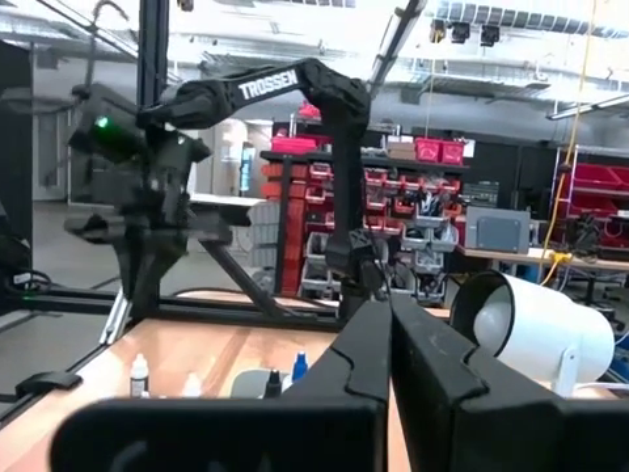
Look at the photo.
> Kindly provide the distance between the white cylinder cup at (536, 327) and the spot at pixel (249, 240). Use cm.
Approx. 261.3 centimetres
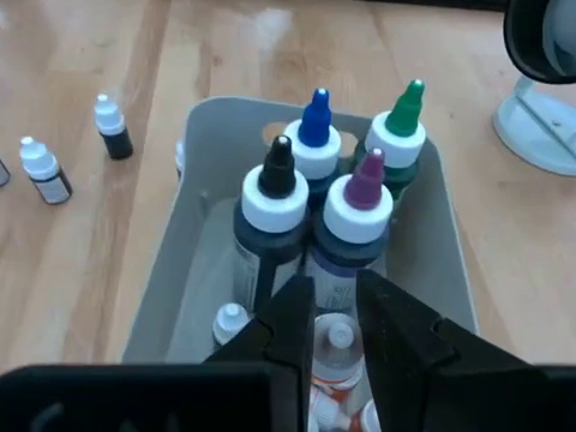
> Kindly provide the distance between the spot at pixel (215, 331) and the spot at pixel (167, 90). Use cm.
Approx. 24.0 centimetres
